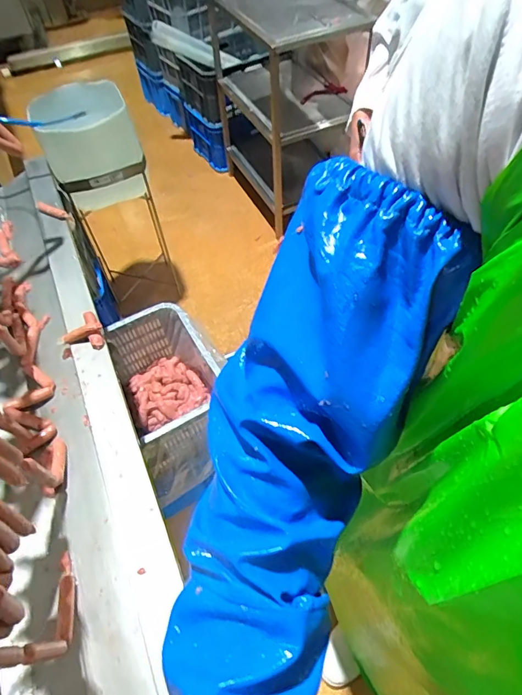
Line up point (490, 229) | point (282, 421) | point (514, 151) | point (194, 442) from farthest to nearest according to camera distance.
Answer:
point (194, 442), point (282, 421), point (490, 229), point (514, 151)

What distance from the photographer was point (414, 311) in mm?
210

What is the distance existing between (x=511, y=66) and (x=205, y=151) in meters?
2.465

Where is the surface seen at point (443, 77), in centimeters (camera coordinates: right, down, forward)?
(7.3, -10.8, 17.4)

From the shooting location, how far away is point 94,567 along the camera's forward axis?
0.708 metres

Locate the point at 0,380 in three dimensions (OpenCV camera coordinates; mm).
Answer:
(-546, 69, 918)

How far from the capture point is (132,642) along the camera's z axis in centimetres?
63.0

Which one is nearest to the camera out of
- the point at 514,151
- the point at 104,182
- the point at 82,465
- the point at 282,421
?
the point at 514,151

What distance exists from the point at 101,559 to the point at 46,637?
0.124 meters

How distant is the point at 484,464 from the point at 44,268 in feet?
3.794

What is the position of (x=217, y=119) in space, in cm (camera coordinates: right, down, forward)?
(-22.1, -115.8, 221.8)

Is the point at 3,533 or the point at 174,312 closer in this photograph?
the point at 3,533

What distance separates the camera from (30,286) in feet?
3.643

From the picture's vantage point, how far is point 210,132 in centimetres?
229.9

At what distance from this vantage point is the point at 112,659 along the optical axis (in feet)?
2.073

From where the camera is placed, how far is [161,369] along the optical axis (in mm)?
1216

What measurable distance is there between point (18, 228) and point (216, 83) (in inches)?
51.76

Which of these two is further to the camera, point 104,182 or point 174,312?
point 104,182

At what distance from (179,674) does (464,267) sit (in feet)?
0.906

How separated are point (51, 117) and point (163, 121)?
147.1 cm

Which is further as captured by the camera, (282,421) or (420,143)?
(282,421)

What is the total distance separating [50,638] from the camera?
0.662 m

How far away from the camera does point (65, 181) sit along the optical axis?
52.67 inches
